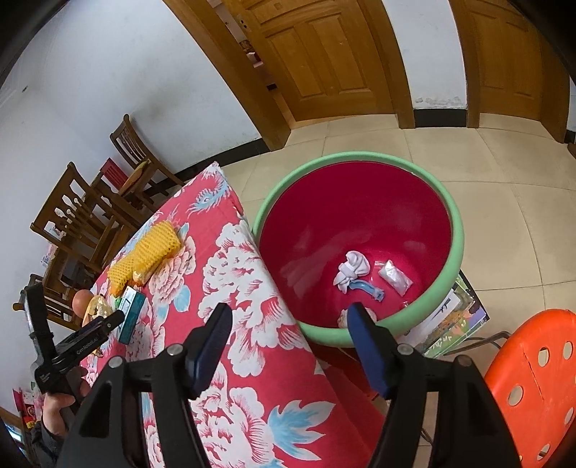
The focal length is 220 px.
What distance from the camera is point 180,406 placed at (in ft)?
0.154

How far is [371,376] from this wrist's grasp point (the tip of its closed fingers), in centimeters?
6.5

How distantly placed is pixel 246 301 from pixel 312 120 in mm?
1667

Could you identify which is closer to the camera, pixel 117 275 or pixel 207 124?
pixel 117 275

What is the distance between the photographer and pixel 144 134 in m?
1.410

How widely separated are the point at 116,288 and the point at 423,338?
0.561 metres

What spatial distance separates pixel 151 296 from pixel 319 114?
5.295 feet

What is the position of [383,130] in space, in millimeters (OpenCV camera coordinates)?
(568, -718, 1090)

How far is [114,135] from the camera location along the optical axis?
4.356 ft

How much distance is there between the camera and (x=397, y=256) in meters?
0.396

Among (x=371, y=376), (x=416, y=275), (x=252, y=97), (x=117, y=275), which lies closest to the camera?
(x=371, y=376)

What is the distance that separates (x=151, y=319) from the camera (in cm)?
25.5

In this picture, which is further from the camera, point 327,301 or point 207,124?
point 207,124

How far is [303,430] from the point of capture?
0.122m

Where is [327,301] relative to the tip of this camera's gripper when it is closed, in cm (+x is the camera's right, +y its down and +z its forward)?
(7.6, 6.6, 30.1)

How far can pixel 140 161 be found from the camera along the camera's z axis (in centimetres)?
156.5

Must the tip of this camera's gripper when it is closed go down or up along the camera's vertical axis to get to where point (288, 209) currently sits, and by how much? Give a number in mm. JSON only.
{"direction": "up", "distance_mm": 95}

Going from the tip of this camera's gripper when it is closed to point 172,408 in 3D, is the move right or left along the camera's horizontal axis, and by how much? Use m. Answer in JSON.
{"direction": "left", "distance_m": 0.035}

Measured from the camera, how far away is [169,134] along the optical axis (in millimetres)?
1416

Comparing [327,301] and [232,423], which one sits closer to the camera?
[232,423]

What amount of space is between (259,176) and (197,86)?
2.532 feet

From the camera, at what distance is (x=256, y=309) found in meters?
0.195

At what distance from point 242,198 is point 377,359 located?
1318 mm

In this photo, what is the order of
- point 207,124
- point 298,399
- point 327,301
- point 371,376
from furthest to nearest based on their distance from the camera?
1. point 207,124
2. point 327,301
3. point 298,399
4. point 371,376

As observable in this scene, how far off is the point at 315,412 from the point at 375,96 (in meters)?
1.557

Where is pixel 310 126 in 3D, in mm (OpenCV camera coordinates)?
(161, -905, 1429)

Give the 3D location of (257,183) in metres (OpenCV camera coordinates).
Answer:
(-0.190, -0.411, 1.314)
